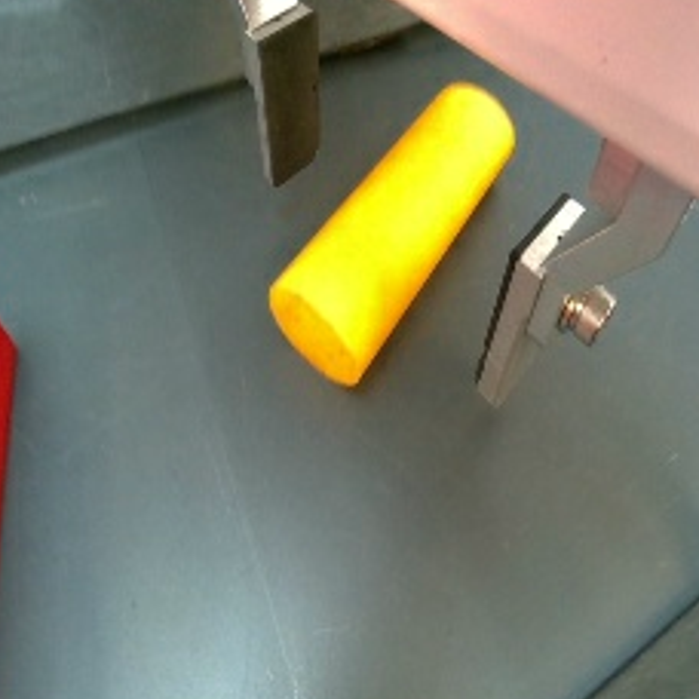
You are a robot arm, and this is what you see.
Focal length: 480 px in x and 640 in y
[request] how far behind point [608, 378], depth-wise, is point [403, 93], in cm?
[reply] 6.8
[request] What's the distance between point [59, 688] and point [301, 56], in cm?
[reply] 13.8
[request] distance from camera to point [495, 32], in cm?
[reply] 6.8
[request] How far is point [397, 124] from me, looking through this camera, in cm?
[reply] 20.7
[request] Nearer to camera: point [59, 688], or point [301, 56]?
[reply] point [59, 688]
